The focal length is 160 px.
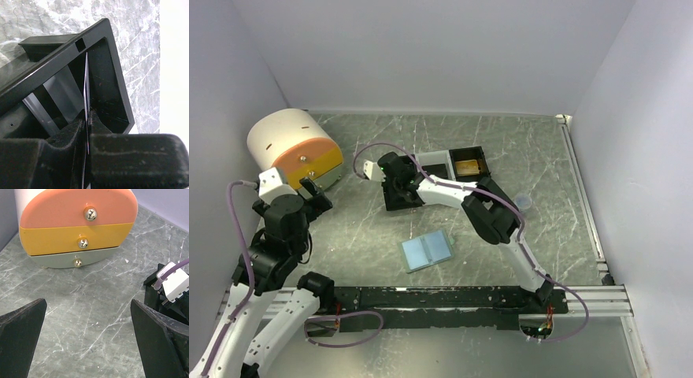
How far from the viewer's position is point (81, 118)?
0.12 meters

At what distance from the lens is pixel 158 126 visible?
504 mm

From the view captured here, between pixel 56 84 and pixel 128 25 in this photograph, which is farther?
pixel 128 25

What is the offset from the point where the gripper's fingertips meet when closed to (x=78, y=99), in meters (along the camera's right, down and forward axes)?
(-0.016, -0.010, 0.042)

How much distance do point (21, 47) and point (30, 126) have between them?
0.08 metres

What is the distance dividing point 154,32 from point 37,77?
33.6 centimetres

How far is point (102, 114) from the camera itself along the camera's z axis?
0.19 meters

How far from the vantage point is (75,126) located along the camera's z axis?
101 millimetres

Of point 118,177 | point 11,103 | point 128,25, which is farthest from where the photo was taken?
point 128,25

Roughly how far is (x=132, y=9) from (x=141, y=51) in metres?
0.08

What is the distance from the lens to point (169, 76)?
42.5 cm

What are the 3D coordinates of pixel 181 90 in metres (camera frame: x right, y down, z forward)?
(0.239, -0.010, 0.424)

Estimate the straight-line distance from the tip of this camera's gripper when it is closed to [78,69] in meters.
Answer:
0.04

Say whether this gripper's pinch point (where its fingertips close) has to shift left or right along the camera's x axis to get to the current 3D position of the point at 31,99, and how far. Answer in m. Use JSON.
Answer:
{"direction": "left", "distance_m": 0.057}

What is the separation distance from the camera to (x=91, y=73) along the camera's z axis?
152 mm

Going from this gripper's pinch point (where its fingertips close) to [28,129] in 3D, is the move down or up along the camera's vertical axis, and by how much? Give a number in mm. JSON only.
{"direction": "down", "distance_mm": 22}

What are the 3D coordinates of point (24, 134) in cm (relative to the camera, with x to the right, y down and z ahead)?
(-7.4, 4.1, 16.1)

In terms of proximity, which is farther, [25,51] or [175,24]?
[175,24]

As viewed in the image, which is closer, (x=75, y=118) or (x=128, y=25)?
(x=75, y=118)

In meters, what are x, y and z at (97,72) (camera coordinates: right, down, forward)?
(0.003, -0.021, 0.146)

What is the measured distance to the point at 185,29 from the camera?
346 mm

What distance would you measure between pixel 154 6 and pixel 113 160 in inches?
14.46

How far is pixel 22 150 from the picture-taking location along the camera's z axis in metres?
0.03

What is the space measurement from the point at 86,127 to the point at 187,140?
0.50 meters

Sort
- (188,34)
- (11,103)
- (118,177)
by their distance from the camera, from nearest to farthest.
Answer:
(118,177)
(11,103)
(188,34)

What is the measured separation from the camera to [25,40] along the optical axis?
5.52 inches

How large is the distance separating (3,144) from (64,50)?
2.58 inches
